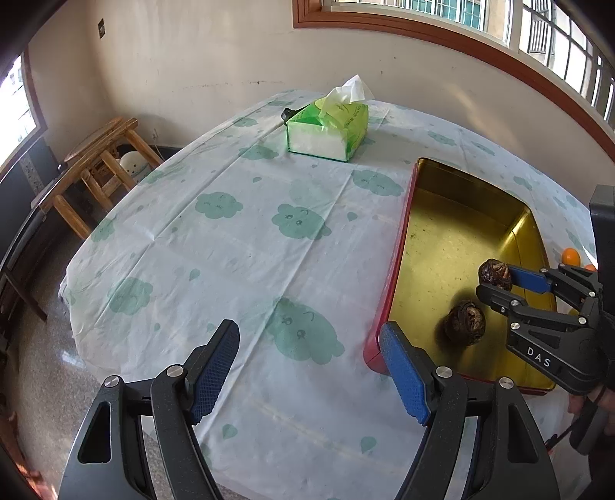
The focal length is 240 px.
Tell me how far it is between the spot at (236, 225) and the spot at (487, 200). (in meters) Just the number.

0.312

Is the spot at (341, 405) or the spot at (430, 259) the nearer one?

spot at (341, 405)

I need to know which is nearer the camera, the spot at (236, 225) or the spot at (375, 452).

spot at (375, 452)

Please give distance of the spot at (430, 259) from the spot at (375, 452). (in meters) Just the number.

0.181

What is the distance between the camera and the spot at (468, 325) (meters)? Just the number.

0.150

